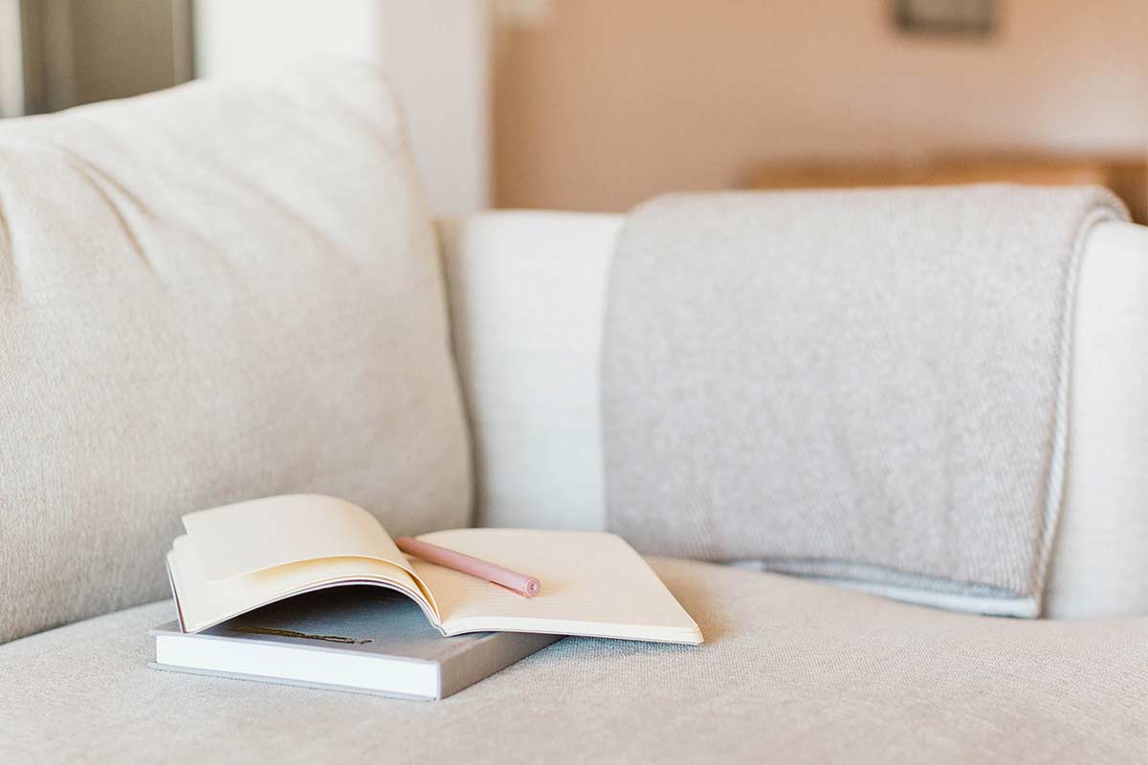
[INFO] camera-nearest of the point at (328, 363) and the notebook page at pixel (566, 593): the notebook page at pixel (566, 593)
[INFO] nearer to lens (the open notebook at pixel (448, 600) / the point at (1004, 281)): the open notebook at pixel (448, 600)
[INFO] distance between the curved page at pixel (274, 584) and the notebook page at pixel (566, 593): 159 mm
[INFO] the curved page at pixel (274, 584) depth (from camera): 920 mm
